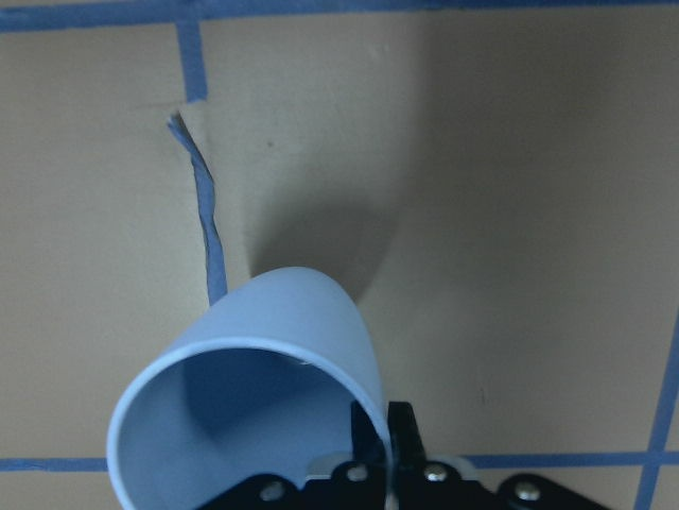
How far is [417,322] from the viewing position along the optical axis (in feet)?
0.840

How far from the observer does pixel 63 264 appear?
0.809 ft

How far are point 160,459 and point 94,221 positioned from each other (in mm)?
133

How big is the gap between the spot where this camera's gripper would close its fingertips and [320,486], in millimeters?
49

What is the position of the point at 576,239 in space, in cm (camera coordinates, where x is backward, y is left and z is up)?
(-24.0, -11.4, 0.8)

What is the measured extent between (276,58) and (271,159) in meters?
0.044

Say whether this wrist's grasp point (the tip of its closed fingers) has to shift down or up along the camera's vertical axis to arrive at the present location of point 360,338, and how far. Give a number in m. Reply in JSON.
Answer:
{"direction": "up", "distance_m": 0.028}

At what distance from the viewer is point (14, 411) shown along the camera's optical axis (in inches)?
10.87

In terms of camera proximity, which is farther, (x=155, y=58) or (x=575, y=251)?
(x=575, y=251)

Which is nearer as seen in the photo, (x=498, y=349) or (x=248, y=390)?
(x=248, y=390)

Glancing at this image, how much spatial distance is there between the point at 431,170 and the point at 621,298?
0.119 metres

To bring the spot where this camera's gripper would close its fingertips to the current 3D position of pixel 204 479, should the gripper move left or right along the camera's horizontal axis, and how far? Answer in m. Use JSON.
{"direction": "left", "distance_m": 0.059}

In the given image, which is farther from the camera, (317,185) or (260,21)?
(317,185)

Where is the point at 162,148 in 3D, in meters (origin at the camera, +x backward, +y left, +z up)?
(-0.227, 0.083, 0.050)

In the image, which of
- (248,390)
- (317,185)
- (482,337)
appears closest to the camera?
(248,390)

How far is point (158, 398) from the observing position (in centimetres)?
15.8

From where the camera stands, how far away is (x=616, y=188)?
0.761ft

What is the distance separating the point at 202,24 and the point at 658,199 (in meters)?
0.223

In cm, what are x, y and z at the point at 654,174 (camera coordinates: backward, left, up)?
(-22.9, -14.6, 3.8)

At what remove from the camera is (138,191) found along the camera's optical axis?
0.768 ft

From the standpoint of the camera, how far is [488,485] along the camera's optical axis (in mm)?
290

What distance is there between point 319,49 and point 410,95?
4.4cm

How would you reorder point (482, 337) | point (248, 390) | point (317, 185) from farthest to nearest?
point (482, 337) → point (317, 185) → point (248, 390)

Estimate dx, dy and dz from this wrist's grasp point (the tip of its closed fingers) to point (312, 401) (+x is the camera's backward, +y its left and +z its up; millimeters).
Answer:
(-57, 26, -6)

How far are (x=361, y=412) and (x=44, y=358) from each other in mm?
204

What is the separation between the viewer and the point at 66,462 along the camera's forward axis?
0.287 meters

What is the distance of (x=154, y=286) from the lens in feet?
0.821
